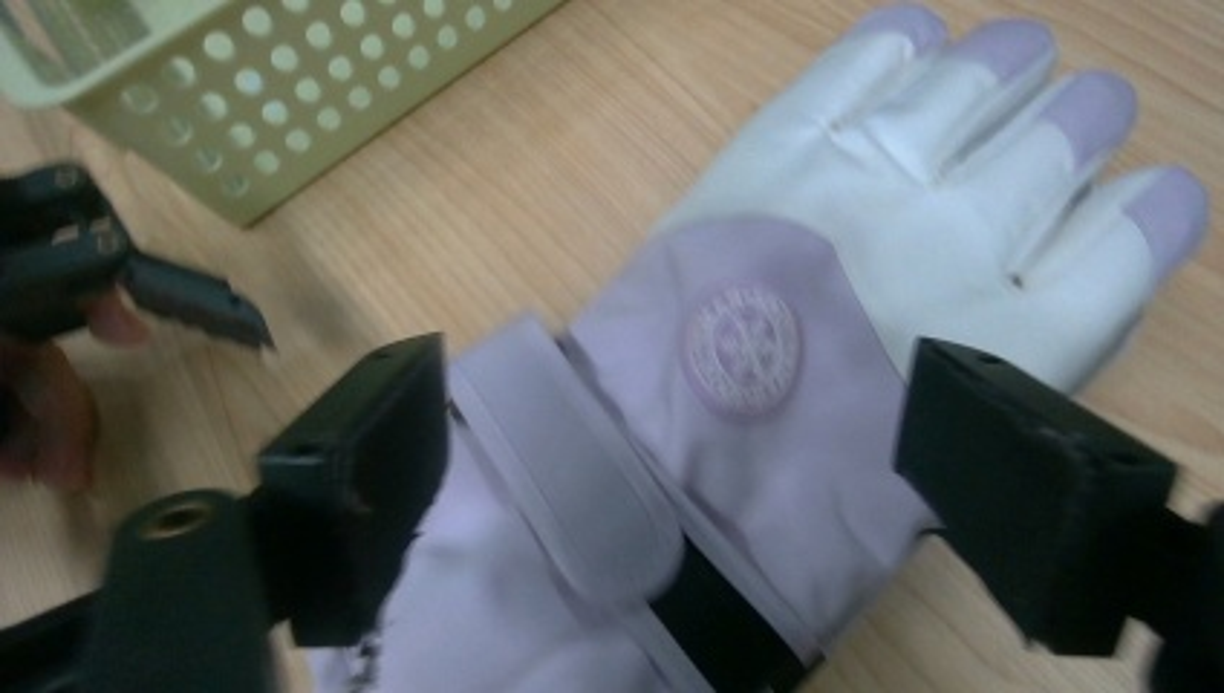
From this photo, how wide is the round embossed badge, in meters?
Answer:
0.025 meters
depth of the basket
(in meters)
Answer:
0.221 meters
Depth to the round embossed badge, please. (in meters)
Answer:
0.143 meters
